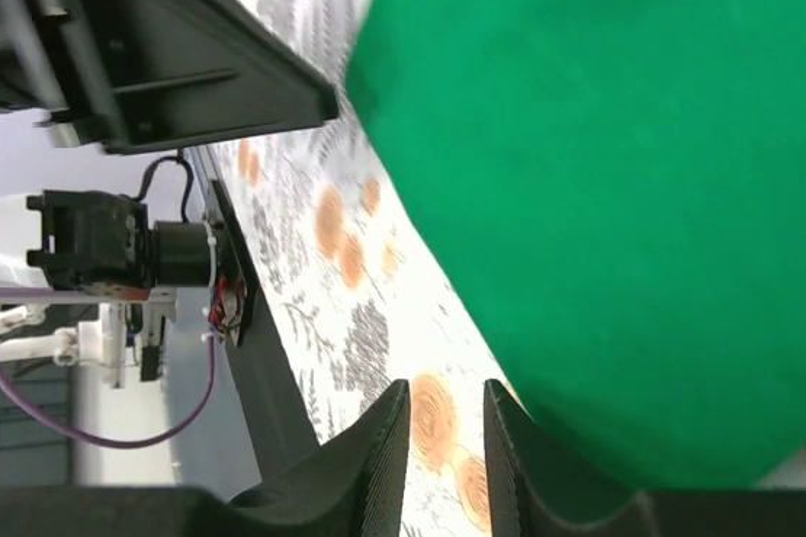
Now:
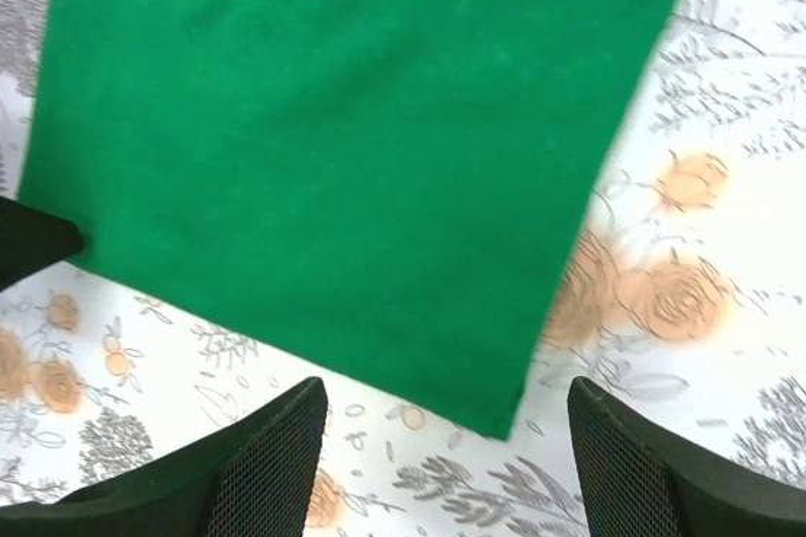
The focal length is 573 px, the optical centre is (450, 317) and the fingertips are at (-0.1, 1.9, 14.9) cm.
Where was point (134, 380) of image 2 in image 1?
[393, 284]
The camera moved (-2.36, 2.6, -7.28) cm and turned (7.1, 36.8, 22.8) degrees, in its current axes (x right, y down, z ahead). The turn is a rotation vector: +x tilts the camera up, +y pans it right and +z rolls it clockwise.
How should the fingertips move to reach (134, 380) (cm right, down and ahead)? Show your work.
Same point in image 1: (393, 284)
Lens distortion: small
Without the rotation = (393, 284) rotated by (-7.1, -36.8, -22.8) degrees = (-59, 483)
Shift in x = -59 - 134 = -193 px
Pixels from centre = -59 - 450 = -509 px
Depth = (focal length * move right - pixels from centre * move ahead) / shift = (573 * (-2.36) - (-509) * (-7.28)) / (-193) = (-1352.28 - 3705.52) / (-193) = -5057.8 / (-193) = 26.2 cm
Right of the camera: about -14.6 cm
Down from the camera: about 3.0 cm
From the fingertips = (right, down, depth) - fingertips = (-14.6, 3.0, 26.2) - (-0.1, 1.9, 14.9) = (-14.5, 1.1, 11.3) cm
Between the fingers? no
